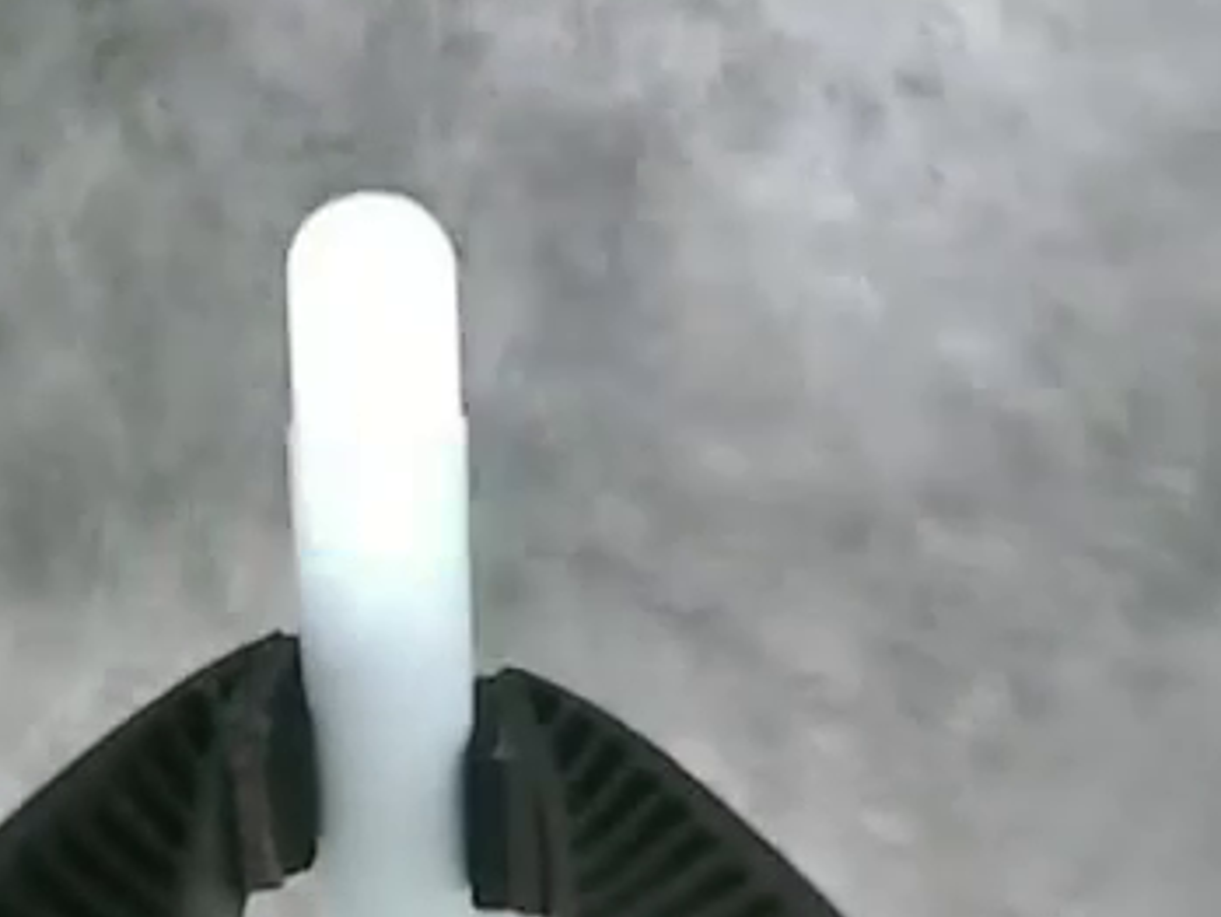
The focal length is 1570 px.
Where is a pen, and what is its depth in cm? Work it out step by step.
Location: (372, 449)
Opposite edges: (318, 740), (471, 737)
Apparent size = √((471 - 318)² + (740 - 737)²) = 153 px
Real size ≈ 1.2 cm
Depth = focal length × real size / apparent size = 1570 × 1.2 / 153 = 12.3 cm
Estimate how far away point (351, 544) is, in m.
0.12
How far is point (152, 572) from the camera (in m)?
0.15
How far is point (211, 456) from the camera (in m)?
0.14
